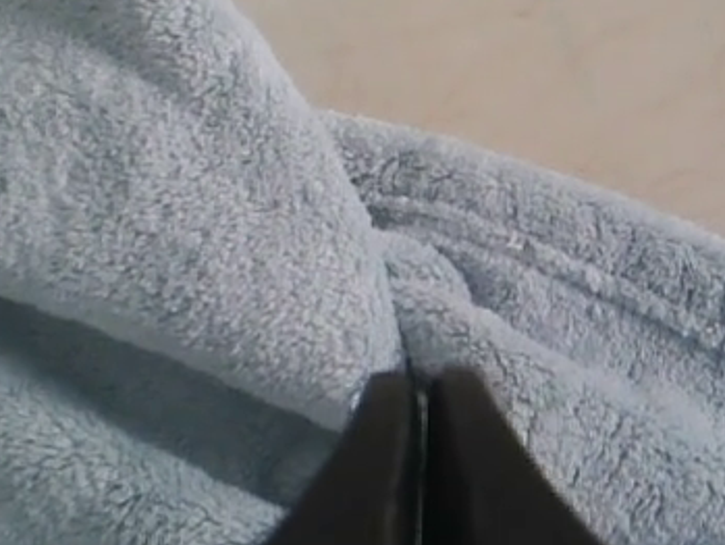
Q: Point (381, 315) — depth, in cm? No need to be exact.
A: Close to 19 cm.
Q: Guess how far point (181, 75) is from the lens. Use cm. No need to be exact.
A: It's 20 cm away.
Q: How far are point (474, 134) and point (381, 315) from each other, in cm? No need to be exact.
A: About 6 cm.
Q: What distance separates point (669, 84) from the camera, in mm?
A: It's 230 mm away.
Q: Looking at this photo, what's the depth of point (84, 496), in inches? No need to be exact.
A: I'd estimate 8 in.
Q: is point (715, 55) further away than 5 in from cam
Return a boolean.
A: True
